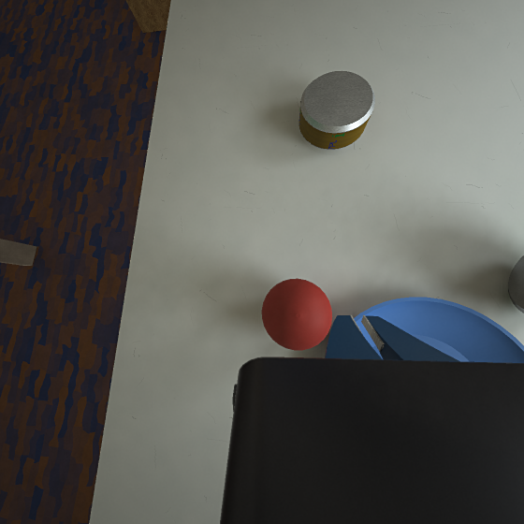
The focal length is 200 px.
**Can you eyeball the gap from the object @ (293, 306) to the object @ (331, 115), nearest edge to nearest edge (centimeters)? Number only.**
17.3

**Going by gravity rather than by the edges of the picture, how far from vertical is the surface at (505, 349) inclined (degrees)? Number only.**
60

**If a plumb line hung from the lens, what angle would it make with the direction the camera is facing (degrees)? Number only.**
13

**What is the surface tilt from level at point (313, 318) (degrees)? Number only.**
23

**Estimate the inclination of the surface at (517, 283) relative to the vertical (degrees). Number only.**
0

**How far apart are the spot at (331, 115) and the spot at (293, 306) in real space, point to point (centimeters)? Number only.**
22.0

